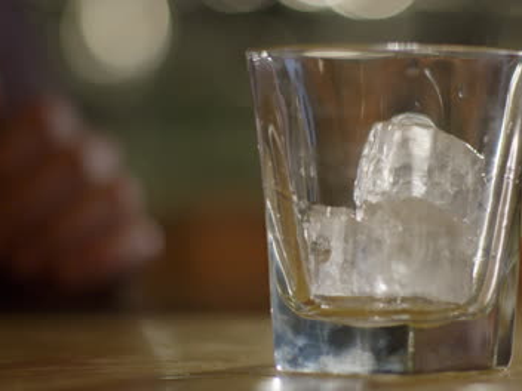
> How far is the thick glass tumbler @ (x=390, y=203) from where the picture was taken? (in m)
Roughly 0.474 metres from the viewpoint.
> Give an estimate of the distance between point (x=482, y=62) and the thick glass tumbler @ (x=390, y=203). (in m)
Somewhere around 0.049 metres.
> What's the distance from my viewpoint to point (x=282, y=265)? (in m)
It's roughly 0.490 metres from the lens.
> Point (x=482, y=62) is less than 0.78 metres from camera, true? (yes/no)
Yes
> Can you tell how far point (x=427, y=136) is from the camera? (in m)
Close to 0.477 metres.
> the camera and point (x=441, y=317) more than 0.6 metres apart? (yes/no)
No
